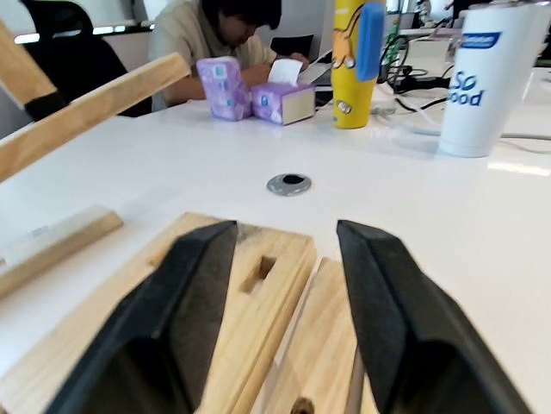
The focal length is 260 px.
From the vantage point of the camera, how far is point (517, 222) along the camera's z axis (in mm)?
239

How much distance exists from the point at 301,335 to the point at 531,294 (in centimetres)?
16.5

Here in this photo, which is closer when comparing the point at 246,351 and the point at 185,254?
the point at 185,254

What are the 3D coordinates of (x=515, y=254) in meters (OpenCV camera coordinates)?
(0.190, 0.028, 0.209)

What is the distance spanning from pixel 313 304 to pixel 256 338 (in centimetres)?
4.1

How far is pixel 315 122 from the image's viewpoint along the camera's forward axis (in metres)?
0.555

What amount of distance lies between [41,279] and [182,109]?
66.1cm

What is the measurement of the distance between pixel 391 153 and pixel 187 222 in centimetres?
30.9

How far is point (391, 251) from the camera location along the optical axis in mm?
71

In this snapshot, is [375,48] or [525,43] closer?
[525,43]

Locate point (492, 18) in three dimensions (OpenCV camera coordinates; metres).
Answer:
(0.228, -0.215, 0.273)

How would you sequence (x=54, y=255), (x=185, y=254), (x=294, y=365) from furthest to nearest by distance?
(x=54, y=255), (x=294, y=365), (x=185, y=254)

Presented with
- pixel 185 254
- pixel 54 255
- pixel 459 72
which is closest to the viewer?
pixel 185 254

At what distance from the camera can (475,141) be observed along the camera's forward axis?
13.49 inches

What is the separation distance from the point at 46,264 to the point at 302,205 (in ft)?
0.827

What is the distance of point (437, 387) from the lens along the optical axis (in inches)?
2.14

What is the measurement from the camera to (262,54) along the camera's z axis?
1111 millimetres

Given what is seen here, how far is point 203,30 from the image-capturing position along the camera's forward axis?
35.65 inches

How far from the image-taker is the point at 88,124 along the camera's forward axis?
202mm

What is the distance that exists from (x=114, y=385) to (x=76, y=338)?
141 millimetres

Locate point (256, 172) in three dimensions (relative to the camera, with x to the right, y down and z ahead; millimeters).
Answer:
(-32, -69, 378)

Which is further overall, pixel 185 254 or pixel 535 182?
pixel 535 182

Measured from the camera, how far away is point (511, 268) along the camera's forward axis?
198mm
